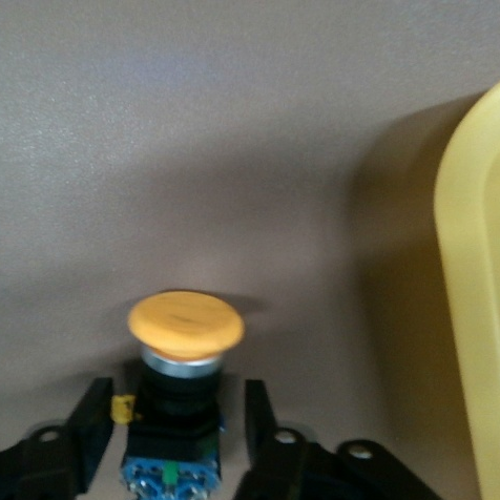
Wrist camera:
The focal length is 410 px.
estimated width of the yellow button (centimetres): 3.8
